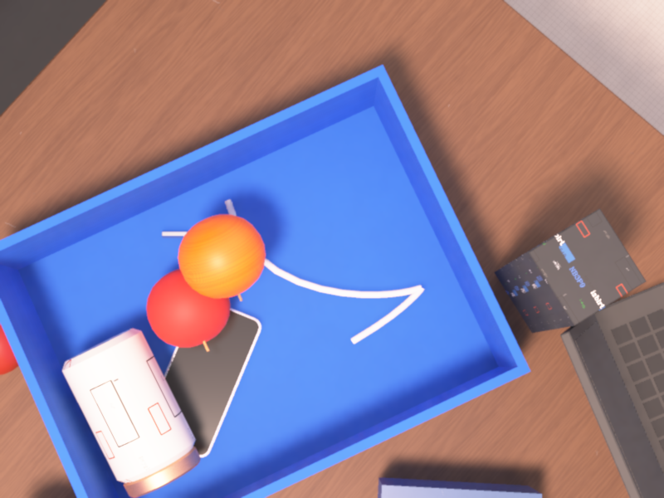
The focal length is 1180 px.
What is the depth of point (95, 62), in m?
1.17
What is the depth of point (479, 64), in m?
1.17
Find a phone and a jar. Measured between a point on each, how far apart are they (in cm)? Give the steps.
Phone: at (212, 377), depth ≈ 113.0 cm
Jar: at (132, 412), depth ≈ 104.5 cm
Gap across the image ≈ 6.6 cm
Depth gap = 113.0 − 104.5 = 8.5 cm
Straight-line distance = √(gap across the image² + depth gap²) = √(6.6² + 8.5²) = 10.8 cm
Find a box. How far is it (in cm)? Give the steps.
Position in the image: (570, 275)
Edge pixels: (547, 240), (593, 314)
Apparent size = √((593 − 547)² + (314 − 240)²) = 87 px
Actual size ≈ 7.0 cm
Depth = focal length × actual size / apparent size = 1180 × 7.0 / 87 = 94.9 cm
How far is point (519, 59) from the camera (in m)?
1.17
